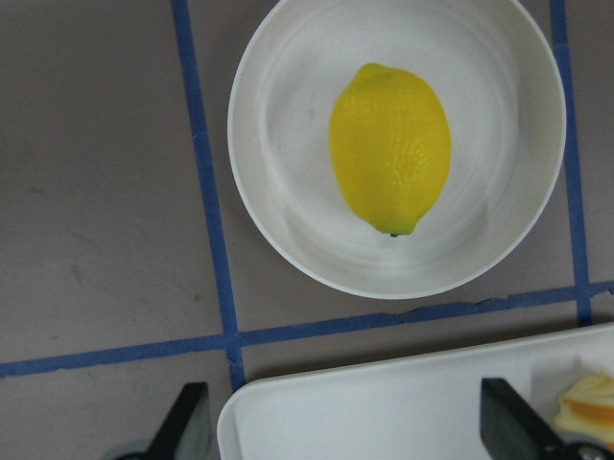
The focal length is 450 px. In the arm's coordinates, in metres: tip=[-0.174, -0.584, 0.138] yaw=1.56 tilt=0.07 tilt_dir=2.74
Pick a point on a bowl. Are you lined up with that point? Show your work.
Bowl: pixel (481, 52)
Where the gripper would land: (322, 308)
Gap right in the picture ≈ 0.101 m
Gap up in the picture ≈ 0.160 m
Picture right, in the arm's axes = (cos(yaw), sin(yaw)) = (cos(1.56), sin(1.56)) = (0.011, 1.000)
Picture up, in the arm's axes = (-sin(yaw), cos(yaw)) = (-1.000, 0.011)
Move = gap right × picture right + gap up × picture up = 0.101 × (0.011, 1.000) + 0.160 × (-1.000, 0.011) = (-0.159, 0.103) m
New position = tip + move = (-0.174, -0.584) + (-0.159, 0.103) = (-0.333, -0.481) m
Length of the move = √((-0.159)² + 0.103²) = 0.189 m
Lined up (within 0.02 m)? 0.189 ≥ 0.02, so no
